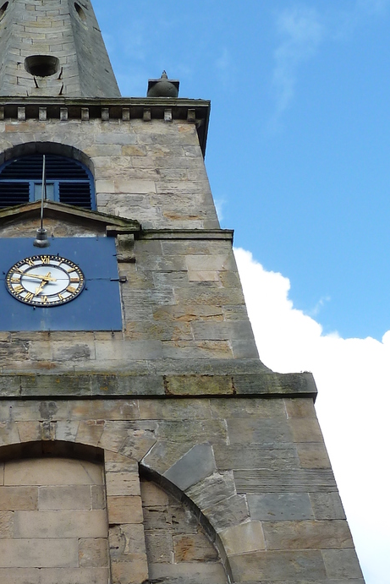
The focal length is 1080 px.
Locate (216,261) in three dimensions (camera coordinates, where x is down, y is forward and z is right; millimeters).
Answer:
(-350, 12691, 241)

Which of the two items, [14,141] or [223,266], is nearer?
[223,266]

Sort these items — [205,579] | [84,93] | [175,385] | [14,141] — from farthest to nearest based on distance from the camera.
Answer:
[84,93]
[14,141]
[175,385]
[205,579]

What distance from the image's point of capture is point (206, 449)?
9.55 meters

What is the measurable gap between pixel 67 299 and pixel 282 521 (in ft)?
13.2

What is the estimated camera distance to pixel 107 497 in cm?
905

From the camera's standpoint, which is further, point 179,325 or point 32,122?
point 32,122

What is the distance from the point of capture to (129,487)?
30.0 feet

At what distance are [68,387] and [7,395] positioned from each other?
1.92 ft

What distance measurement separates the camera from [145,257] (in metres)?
12.7

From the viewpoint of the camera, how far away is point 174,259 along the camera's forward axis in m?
12.7

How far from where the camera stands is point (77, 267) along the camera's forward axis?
12.4 metres

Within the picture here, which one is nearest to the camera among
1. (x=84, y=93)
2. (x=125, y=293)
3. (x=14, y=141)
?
(x=125, y=293)

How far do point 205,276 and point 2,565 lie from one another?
192 inches

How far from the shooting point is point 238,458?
9.48 meters

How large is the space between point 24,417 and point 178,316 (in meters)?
2.52

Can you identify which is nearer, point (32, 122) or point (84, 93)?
point (32, 122)

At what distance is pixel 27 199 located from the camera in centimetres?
1417

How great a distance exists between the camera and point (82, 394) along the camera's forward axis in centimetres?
999

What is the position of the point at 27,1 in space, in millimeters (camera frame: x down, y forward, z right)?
(-5929, 22320, -3438)

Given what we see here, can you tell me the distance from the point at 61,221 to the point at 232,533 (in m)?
5.72

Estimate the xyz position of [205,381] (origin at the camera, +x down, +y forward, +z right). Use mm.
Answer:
(853, 10211, 103)

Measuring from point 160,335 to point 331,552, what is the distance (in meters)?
3.48
